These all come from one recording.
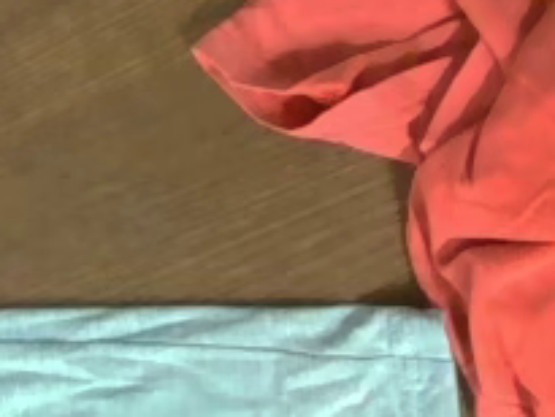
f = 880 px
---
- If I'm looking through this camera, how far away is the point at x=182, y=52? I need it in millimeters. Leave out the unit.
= 344
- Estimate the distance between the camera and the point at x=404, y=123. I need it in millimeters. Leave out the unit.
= 318
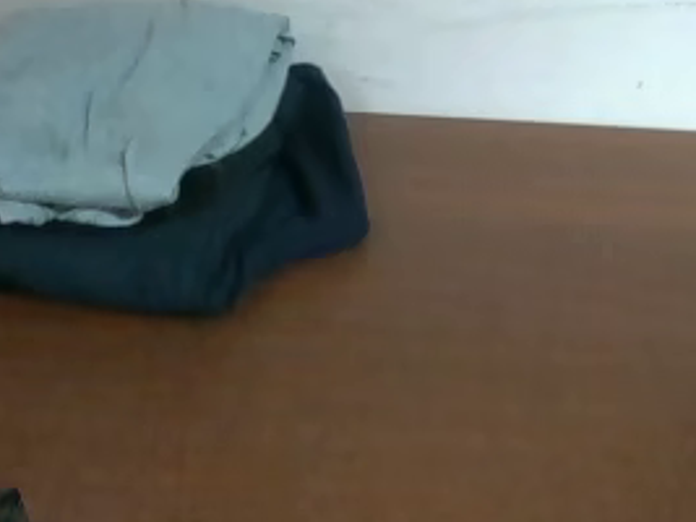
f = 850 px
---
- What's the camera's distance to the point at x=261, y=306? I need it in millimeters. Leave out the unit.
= 420
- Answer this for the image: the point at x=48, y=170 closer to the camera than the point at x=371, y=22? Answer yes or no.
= yes
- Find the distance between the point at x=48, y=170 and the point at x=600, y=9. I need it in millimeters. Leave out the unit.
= 373
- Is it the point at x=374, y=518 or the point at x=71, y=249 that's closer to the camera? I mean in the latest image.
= point at x=374, y=518
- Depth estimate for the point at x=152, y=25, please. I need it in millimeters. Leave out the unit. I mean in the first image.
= 346
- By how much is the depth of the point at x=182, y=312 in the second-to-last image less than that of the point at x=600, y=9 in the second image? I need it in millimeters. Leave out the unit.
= 219
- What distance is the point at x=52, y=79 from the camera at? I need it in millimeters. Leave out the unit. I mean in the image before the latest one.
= 353
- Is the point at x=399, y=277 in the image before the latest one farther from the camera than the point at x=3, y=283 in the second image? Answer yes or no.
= no
